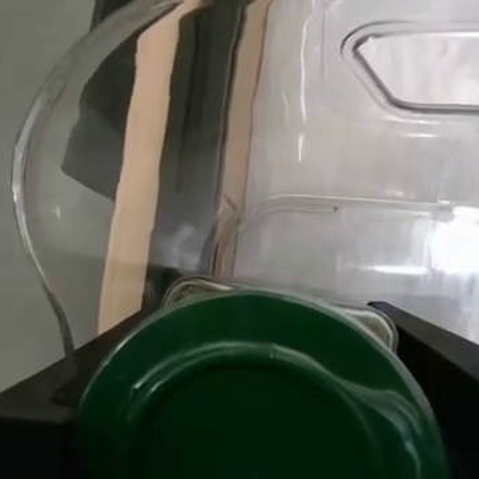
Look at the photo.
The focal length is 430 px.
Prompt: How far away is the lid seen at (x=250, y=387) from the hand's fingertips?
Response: 52 mm.

